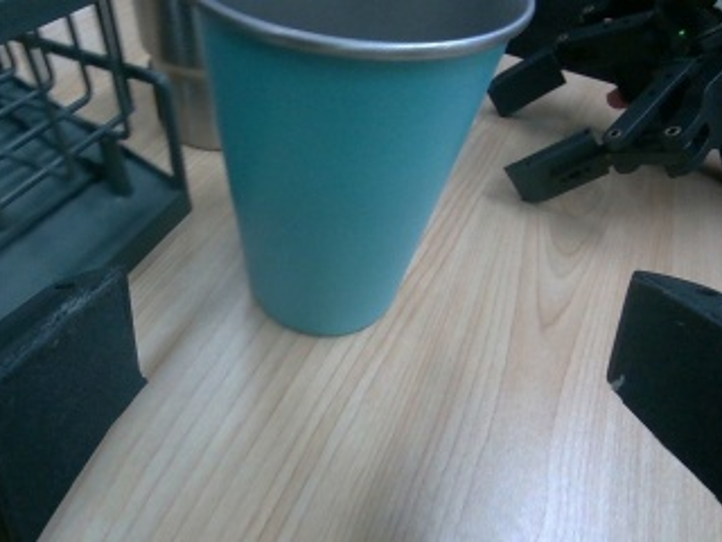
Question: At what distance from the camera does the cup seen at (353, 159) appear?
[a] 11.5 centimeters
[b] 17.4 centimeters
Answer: [a]

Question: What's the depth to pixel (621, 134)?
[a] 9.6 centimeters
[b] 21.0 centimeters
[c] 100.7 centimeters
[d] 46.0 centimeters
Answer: [b]

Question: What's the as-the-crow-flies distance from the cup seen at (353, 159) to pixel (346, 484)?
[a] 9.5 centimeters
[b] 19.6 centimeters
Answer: [a]

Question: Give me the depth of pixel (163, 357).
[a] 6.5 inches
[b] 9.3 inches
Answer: [a]

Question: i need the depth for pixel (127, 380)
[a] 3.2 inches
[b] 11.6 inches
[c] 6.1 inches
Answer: [a]

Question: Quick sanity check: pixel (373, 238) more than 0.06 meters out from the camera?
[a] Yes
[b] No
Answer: [a]

